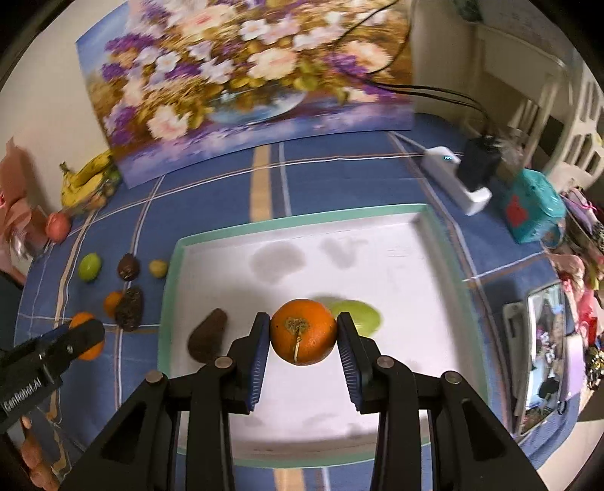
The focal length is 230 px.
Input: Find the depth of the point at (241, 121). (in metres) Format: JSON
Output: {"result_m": 0.329}
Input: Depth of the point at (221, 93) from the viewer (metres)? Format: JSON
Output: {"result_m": 0.287}
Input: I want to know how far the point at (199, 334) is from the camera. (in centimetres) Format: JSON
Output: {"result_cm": 18.7}
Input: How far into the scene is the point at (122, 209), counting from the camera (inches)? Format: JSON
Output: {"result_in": 13.5}
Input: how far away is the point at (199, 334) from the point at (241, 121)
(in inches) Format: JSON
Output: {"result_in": 13.0}
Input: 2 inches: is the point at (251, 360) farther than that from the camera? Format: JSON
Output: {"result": true}
